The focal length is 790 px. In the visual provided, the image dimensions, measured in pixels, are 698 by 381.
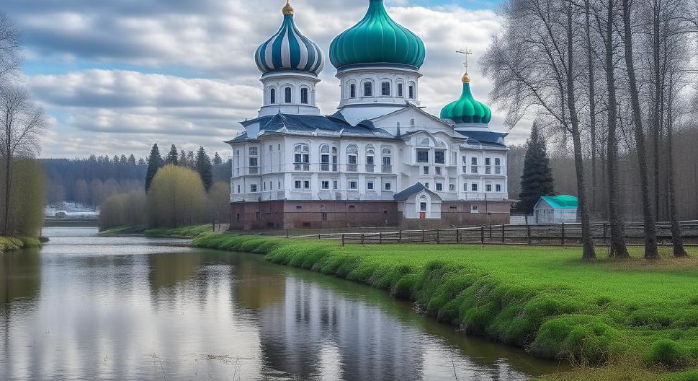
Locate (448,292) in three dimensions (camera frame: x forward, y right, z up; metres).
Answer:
(21.11, 2.64, -2.70)

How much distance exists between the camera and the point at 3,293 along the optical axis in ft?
88.4

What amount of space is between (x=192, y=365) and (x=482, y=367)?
553cm

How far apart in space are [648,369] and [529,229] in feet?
83.7

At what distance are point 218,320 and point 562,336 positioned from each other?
10.0m

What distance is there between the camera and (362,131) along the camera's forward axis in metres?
68.1

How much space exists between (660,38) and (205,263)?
85.1 ft

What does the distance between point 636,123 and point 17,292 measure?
21016 mm

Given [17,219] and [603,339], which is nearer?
[603,339]

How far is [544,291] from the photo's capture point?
17166 millimetres

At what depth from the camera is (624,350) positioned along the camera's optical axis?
1306 cm

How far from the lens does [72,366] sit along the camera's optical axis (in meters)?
15.4

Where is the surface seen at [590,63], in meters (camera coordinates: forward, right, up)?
(24.86, 7.59, 4.00)

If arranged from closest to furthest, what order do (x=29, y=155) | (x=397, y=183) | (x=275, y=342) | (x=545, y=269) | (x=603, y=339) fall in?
(x=603, y=339) → (x=275, y=342) → (x=545, y=269) → (x=29, y=155) → (x=397, y=183)

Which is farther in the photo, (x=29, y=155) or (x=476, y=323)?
(x=29, y=155)

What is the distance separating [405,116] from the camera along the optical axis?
231 feet

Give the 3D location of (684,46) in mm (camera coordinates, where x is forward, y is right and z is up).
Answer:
(32759, 13937, 5966)

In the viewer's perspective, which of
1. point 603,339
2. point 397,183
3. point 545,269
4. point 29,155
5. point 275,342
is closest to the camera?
point 603,339

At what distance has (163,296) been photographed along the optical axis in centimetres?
2666

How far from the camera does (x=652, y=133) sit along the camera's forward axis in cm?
4114

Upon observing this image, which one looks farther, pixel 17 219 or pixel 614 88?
pixel 17 219

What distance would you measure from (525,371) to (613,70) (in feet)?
47.1

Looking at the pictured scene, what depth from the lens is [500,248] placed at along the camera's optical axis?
112 ft
